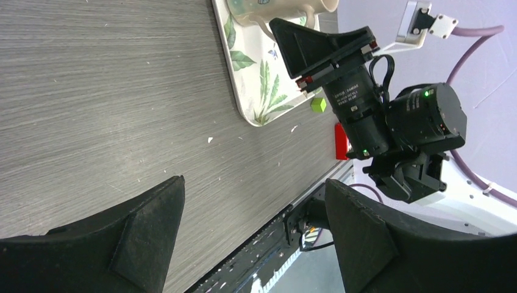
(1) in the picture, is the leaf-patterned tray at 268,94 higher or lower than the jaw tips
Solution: higher
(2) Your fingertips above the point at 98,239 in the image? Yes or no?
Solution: yes
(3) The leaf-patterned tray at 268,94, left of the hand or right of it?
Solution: right
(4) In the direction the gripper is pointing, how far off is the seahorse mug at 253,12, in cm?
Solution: ~31.4 cm
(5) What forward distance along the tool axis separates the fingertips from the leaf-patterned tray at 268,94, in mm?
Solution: ~298 mm
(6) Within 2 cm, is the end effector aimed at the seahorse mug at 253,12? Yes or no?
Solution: no
